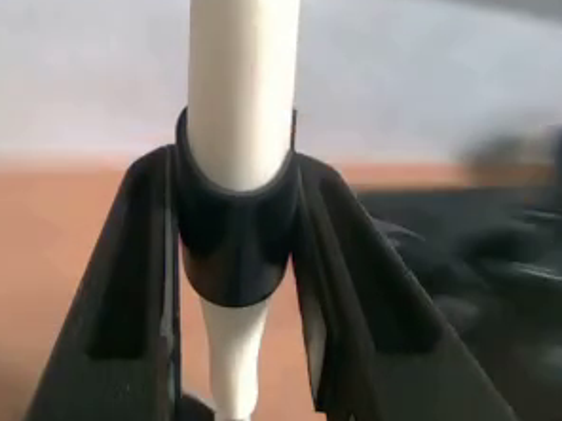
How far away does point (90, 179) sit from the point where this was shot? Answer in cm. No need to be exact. 75 cm
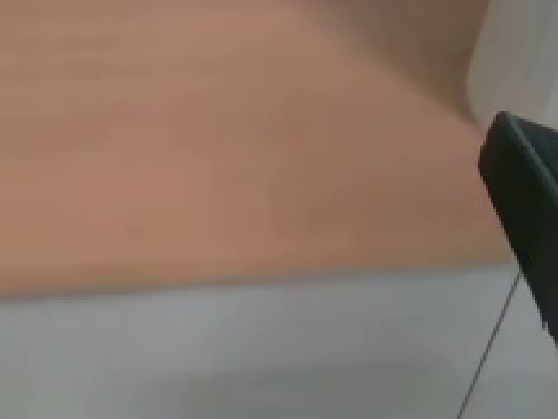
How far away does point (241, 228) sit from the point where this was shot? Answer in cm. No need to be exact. 43 cm
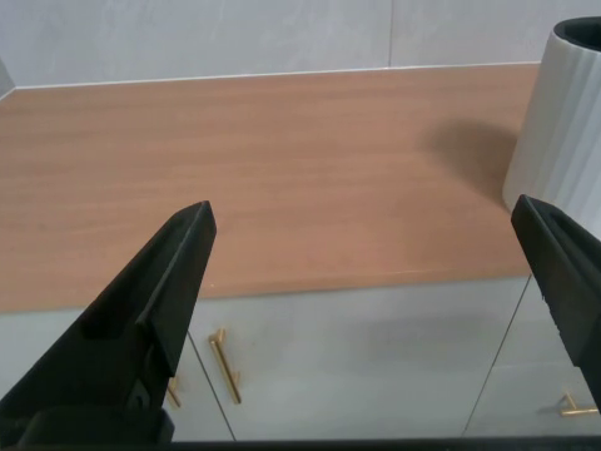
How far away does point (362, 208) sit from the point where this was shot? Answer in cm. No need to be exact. 50 cm
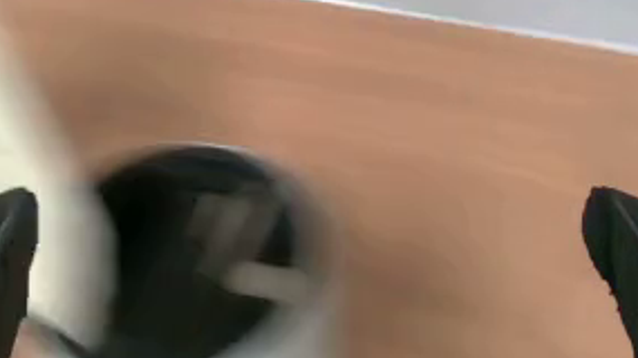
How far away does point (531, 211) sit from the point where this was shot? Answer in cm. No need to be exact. 61 cm
